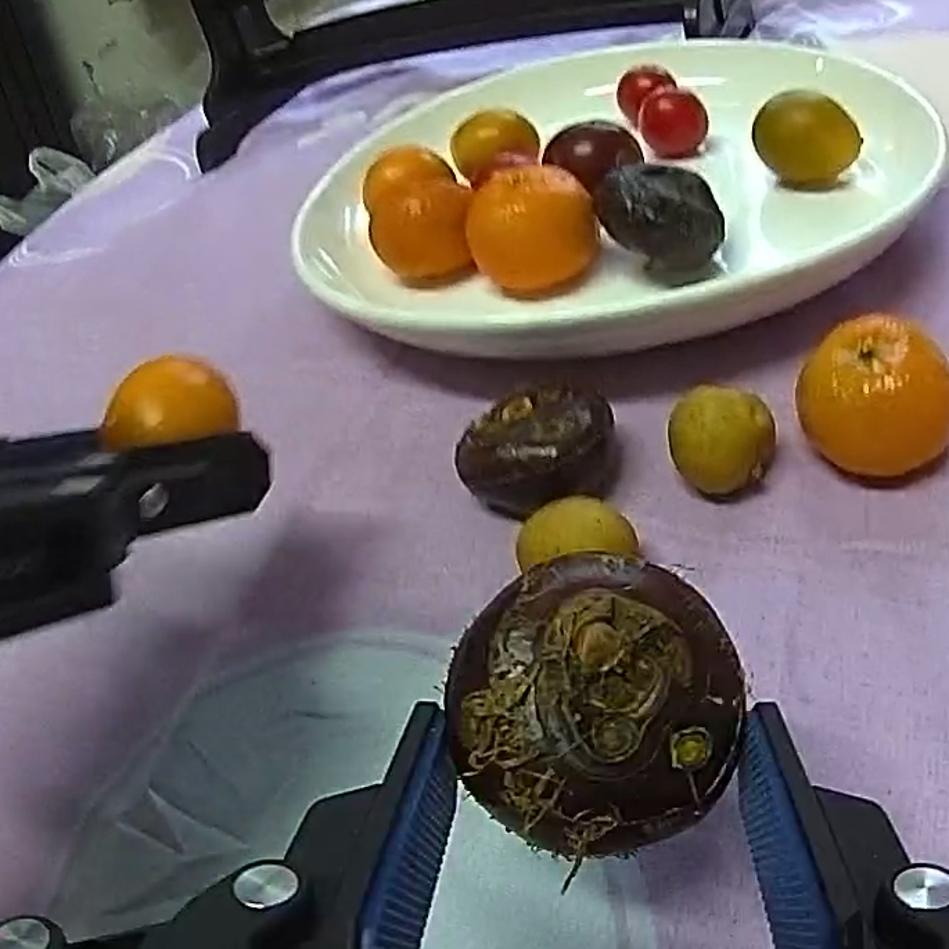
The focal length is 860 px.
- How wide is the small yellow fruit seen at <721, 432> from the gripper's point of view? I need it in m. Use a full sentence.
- The physical width of the small yellow fruit seen at <721, 432> comes out to 0.027 m.
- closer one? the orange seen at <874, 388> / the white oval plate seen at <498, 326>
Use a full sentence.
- Between the orange seen at <874, 388> and the white oval plate seen at <498, 326>, the one more in the foreground is the orange.
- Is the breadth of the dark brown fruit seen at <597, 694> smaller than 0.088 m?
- Yes
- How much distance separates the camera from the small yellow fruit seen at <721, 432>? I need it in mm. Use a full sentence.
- Seen from the camera, the small yellow fruit seen at <721, 432> lies at a depth of 208 mm.
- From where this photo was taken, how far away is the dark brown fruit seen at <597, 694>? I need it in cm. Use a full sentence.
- Looking through the camera, the dark brown fruit seen at <597, 694> is about 10.8 cm away.
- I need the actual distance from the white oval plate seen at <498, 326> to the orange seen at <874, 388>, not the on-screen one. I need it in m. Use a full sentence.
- As the crow flies, the white oval plate seen at <498, 326> to the orange seen at <874, 388> is 0.101 m.
